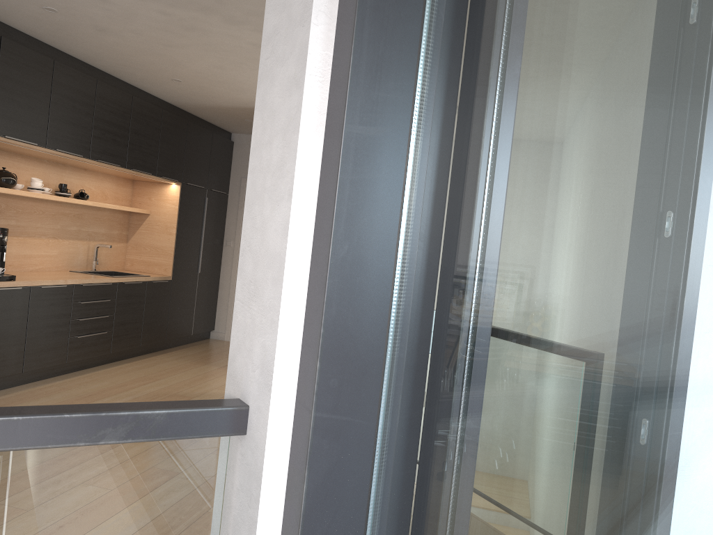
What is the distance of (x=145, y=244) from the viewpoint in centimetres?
697

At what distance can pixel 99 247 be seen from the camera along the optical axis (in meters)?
6.55

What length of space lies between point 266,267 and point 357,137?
26cm

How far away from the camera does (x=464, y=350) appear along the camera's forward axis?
0.85 metres

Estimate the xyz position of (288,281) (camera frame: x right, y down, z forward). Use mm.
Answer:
(-106, 22, 964)

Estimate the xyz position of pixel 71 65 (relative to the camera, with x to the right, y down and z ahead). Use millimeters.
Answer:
(-2347, -1659, 5083)

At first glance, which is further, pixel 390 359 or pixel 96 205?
pixel 96 205

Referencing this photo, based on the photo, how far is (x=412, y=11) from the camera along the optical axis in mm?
971

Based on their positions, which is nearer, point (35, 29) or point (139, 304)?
point (35, 29)

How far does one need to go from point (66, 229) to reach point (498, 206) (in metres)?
6.04

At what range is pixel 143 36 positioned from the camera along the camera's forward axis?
4.34 meters

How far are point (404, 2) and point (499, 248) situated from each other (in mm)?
434

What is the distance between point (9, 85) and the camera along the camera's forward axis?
14.6ft

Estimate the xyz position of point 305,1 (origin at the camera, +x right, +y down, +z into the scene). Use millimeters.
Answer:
(-80, -418, 971)

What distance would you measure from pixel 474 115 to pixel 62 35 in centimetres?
458

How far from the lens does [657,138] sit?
626mm

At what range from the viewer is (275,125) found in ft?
3.39

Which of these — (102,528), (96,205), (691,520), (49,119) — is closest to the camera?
(691,520)

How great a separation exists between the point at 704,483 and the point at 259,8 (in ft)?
11.7

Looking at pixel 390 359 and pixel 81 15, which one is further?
pixel 81 15

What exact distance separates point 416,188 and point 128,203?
21.6 ft

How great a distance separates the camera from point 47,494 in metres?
0.90

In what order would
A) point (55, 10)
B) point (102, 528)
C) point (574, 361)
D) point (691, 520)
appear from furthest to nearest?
point (55, 10) → point (102, 528) → point (574, 361) → point (691, 520)
